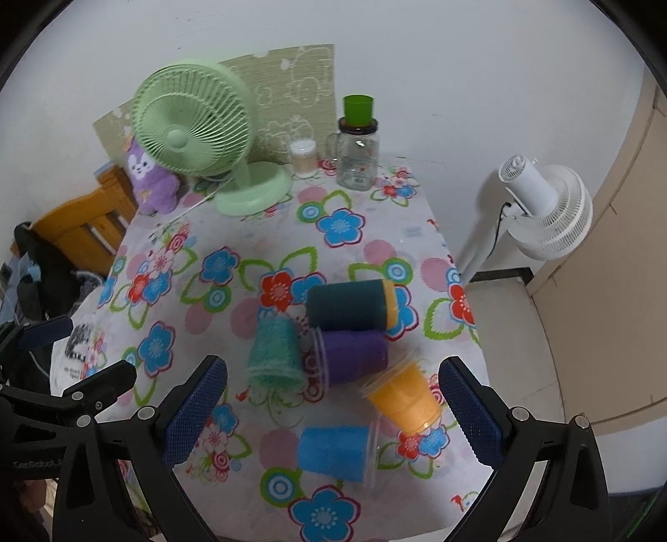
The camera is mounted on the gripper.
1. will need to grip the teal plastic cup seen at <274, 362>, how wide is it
Roughly 57 millimetres.
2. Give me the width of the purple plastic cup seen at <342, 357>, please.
Roughly 55 millimetres.
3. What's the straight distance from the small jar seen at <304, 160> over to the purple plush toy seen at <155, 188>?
Roughly 344 millimetres.
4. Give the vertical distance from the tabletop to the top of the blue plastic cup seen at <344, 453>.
Roughly 68 millimetres.
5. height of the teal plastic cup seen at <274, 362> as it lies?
Roughly 71 millimetres.
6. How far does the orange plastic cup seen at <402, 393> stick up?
Roughly 72 millimetres.
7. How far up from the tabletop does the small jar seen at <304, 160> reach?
Roughly 74 millimetres.
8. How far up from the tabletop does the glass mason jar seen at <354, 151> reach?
Roughly 129 millimetres.
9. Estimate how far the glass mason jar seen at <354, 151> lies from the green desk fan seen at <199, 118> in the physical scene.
Roughly 270 millimetres.
